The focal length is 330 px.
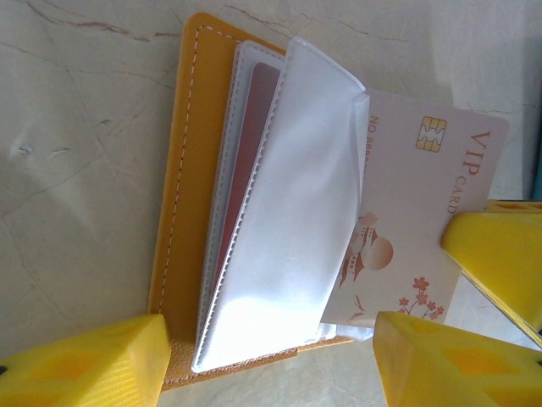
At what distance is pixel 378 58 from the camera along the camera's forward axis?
135 mm

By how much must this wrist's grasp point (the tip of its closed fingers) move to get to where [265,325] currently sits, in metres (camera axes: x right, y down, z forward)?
(-0.001, 0.001, 0.007)

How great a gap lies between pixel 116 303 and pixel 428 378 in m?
0.076

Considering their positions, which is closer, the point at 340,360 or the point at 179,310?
the point at 179,310

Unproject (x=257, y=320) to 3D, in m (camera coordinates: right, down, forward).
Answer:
(-0.002, 0.034, 0.098)

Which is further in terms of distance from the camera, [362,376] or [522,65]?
[522,65]

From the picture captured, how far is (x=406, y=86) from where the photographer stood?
14.8cm

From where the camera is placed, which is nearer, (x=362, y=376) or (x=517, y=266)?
(x=517, y=266)

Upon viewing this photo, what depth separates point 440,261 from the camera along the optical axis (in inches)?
4.91

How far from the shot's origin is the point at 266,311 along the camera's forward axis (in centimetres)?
9.8

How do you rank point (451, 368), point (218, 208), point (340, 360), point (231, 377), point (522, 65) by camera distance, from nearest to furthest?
point (451, 368) < point (218, 208) < point (231, 377) < point (340, 360) < point (522, 65)

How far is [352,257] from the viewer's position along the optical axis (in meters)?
0.118

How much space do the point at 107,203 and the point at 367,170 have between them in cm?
8.1

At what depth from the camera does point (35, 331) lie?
7.8 centimetres

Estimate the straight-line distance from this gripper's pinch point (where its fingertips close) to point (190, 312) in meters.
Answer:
0.023

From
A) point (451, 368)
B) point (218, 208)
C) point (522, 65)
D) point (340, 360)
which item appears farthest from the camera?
point (522, 65)

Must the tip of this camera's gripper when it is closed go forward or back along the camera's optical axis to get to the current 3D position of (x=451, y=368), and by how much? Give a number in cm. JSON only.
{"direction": "back", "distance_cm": 3.1}

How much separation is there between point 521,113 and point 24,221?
28.5 centimetres

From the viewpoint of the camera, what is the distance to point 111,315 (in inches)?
3.46

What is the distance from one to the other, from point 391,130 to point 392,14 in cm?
6.0

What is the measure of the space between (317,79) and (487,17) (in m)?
0.159

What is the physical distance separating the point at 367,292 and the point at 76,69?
0.369 ft

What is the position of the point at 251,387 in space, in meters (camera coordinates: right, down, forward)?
(-0.005, 0.066, 0.119)

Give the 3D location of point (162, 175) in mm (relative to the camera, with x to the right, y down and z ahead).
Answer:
(-28, -8, 91)

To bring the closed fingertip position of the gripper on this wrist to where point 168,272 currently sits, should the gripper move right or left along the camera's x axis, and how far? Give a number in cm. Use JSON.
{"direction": "left", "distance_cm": 2.8}

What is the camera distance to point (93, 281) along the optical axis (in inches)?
3.32

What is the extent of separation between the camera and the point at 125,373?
0.068 meters
